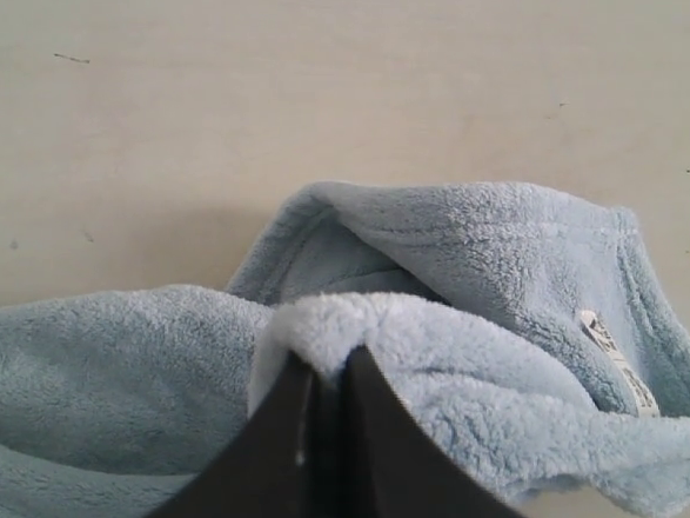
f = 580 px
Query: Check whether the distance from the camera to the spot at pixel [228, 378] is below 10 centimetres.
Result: no
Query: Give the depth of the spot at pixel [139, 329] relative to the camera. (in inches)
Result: ~9.5 inches
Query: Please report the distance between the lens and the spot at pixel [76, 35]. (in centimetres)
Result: ~34.6 centimetres
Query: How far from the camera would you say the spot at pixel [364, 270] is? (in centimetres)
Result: ~26.3 centimetres
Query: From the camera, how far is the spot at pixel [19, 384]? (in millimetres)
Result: ~242 millimetres
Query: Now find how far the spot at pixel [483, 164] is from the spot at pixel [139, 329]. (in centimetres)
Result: ~20.3 centimetres
